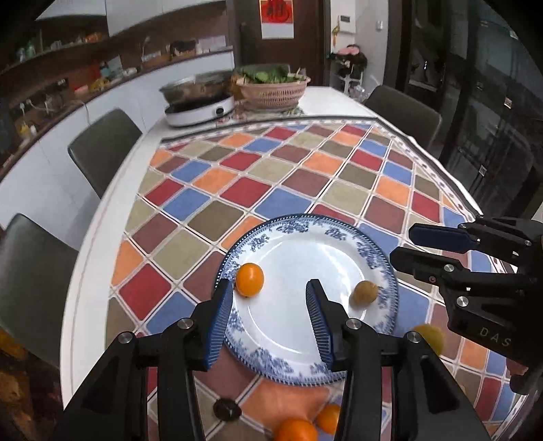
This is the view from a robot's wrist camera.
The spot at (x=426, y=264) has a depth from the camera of 0.101 m.
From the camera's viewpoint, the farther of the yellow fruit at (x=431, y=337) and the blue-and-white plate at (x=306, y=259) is the blue-and-white plate.
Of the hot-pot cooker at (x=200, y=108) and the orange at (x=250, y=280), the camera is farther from the hot-pot cooker.
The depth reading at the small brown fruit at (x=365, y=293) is 0.204 m.
